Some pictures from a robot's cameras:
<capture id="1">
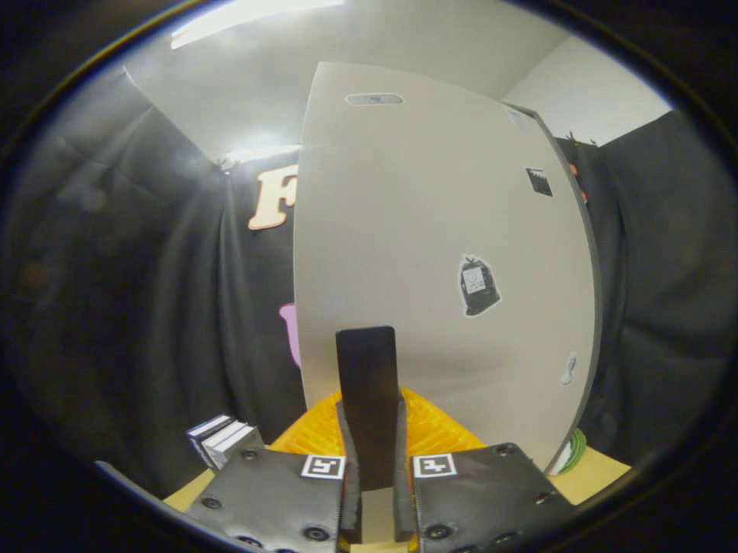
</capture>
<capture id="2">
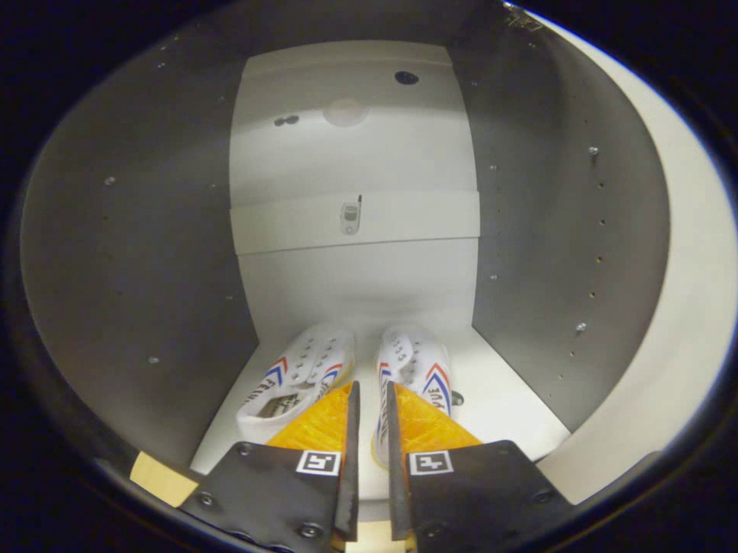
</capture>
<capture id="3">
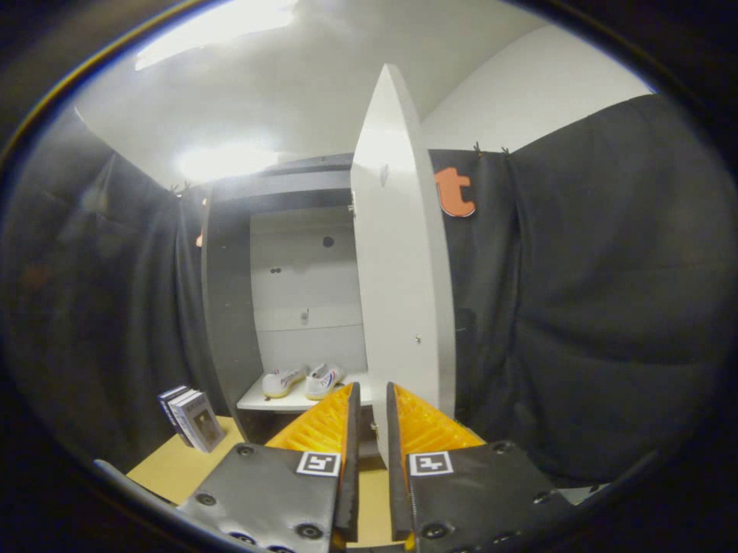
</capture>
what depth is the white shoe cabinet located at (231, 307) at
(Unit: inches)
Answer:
around 22.4 inches
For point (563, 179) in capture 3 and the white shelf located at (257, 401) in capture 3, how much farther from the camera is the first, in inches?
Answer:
around 7.1 inches
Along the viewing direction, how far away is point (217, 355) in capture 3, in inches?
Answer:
around 17.5 inches
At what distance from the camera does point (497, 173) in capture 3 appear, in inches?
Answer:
around 39.0 inches
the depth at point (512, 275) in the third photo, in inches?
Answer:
around 38.0 inches
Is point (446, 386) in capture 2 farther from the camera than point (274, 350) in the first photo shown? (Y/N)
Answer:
N
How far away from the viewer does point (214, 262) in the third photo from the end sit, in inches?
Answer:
around 34.8 inches
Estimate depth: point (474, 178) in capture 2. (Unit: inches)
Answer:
around 12.3 inches
